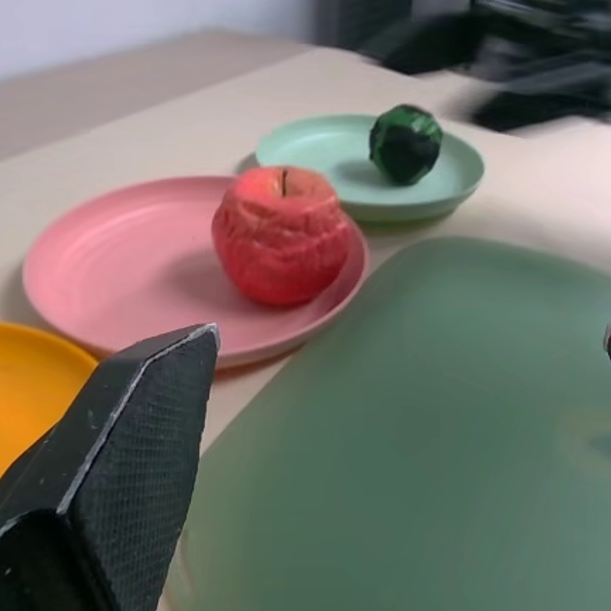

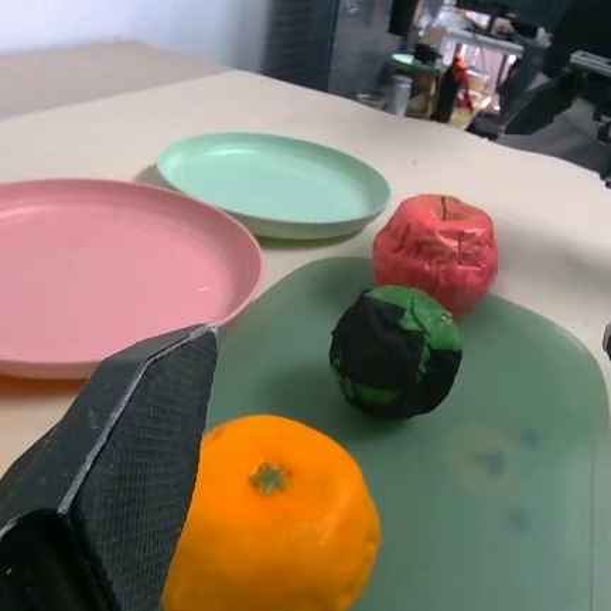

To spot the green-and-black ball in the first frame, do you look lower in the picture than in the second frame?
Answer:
no
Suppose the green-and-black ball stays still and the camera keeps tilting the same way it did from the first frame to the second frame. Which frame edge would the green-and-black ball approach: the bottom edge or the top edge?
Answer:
the bottom edge
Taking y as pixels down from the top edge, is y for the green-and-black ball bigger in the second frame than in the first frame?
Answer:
yes
